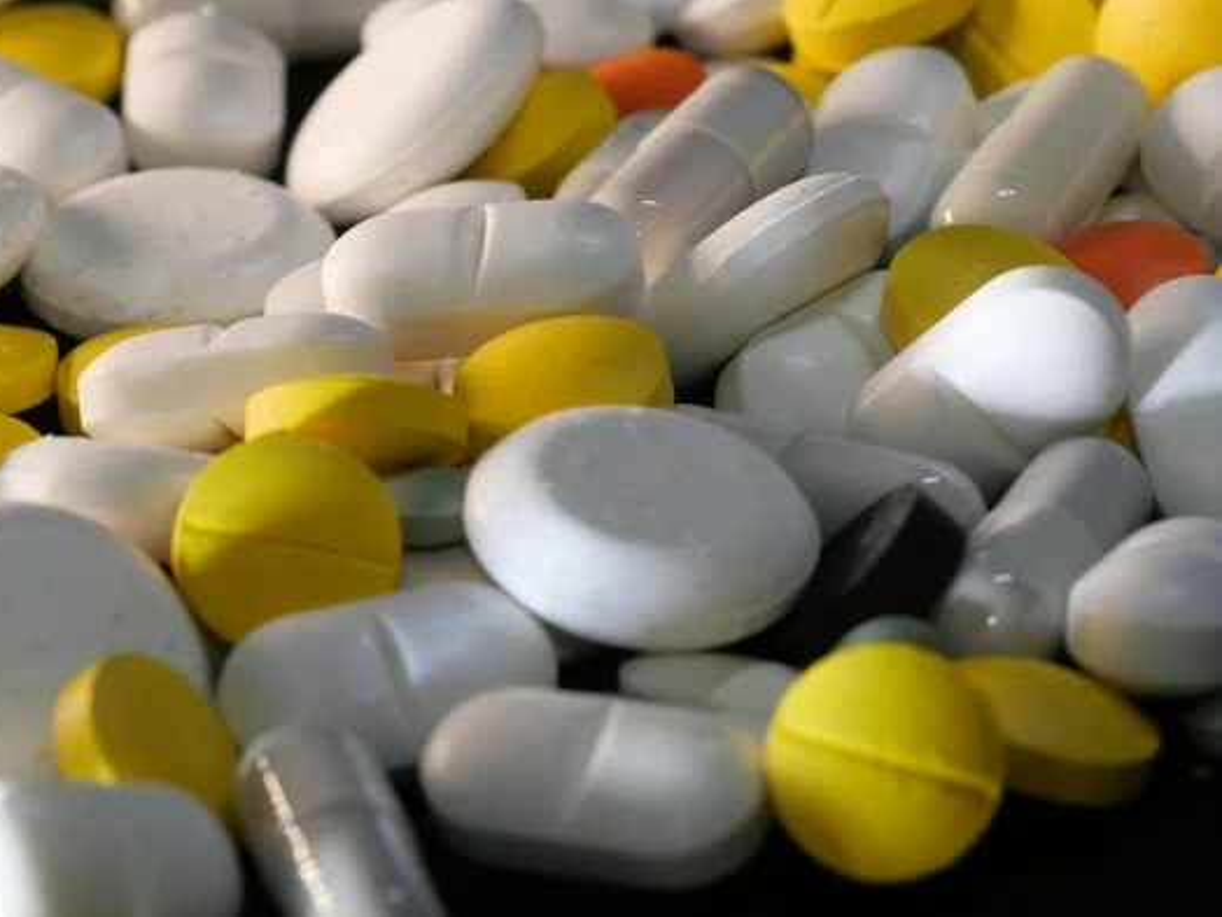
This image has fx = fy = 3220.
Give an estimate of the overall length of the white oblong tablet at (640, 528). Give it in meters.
0.013
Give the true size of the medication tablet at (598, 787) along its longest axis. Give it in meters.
0.012
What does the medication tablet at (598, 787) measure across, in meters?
0.006
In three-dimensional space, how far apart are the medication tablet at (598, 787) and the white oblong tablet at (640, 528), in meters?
0.012
